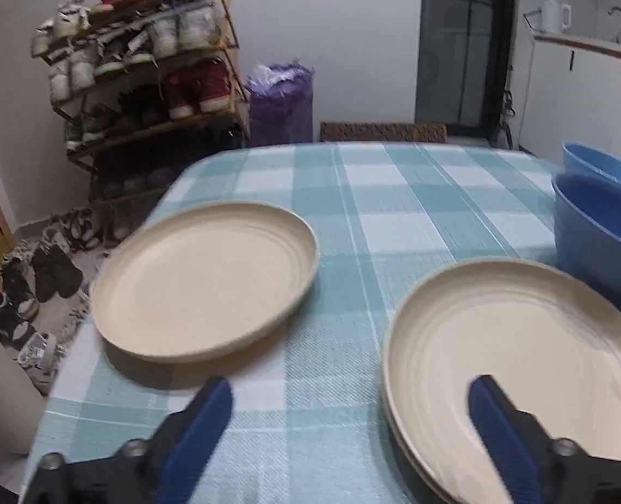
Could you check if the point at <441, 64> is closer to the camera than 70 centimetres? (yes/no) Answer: no
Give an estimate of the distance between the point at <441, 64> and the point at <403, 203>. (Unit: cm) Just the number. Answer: 172.6
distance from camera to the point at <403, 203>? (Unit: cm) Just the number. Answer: 37.3
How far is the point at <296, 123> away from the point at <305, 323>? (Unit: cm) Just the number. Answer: 84.6
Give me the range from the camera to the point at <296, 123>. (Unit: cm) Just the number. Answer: 95.2
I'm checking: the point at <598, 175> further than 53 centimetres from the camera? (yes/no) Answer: no
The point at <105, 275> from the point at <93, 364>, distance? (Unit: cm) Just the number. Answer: 8.2
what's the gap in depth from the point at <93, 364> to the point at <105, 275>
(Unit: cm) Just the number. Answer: 4.9
